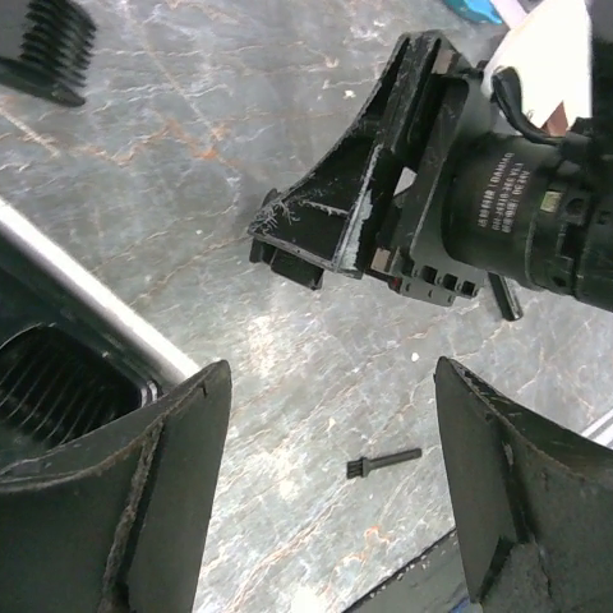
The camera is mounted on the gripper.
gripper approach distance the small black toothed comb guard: 14.4 centimeters
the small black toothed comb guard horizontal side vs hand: left
